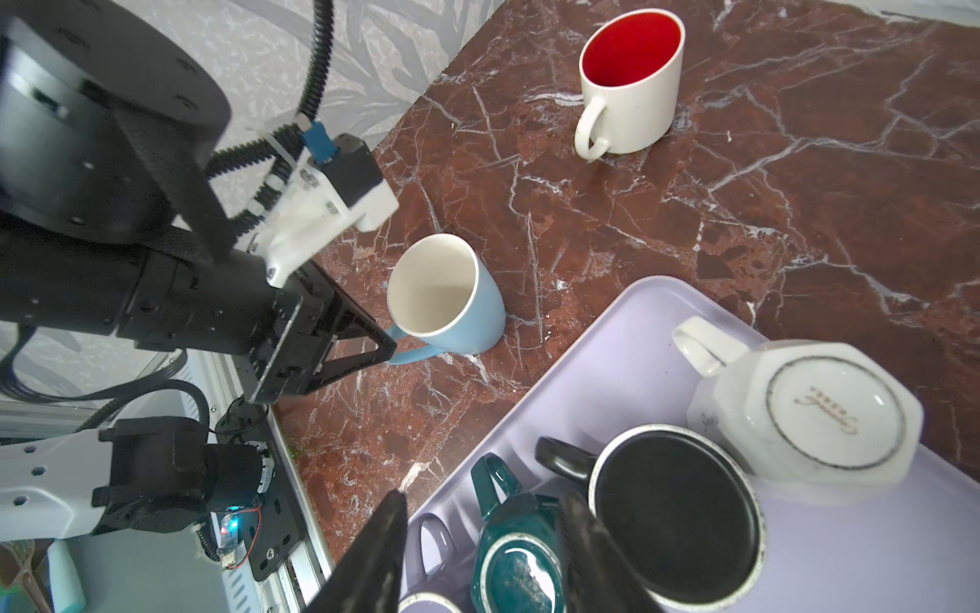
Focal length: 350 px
(1) Picture a shutter sliding down over the image from the top. Which gets covered first: the black mug at (671, 496) or the purple mug at (437, 588)?
a) the black mug b) the purple mug
Solution: a) the black mug
(2) Which of the black mug at (671, 496) or the teal mug at (515, 573) could be slid left, as the camera sees it, without getting any closer to the other?
a) the black mug b) the teal mug
Solution: b) the teal mug
(3) If my eyes are on the purple mug at (437, 588) and I'm where the camera is, should I glance left or right to spot the black mug at (671, 496)?
a) left b) right
Solution: b) right
